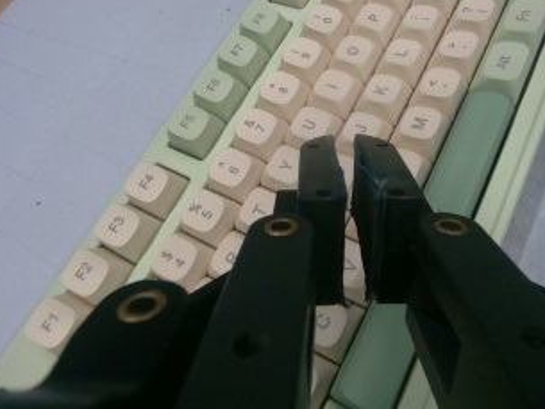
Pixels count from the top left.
- 1.3 inches wide hole, one of the letter keys pass or not
- Yes
- Which of the two, the long green space bar or one of the letter keys, is further from the camera?
- The letter keys
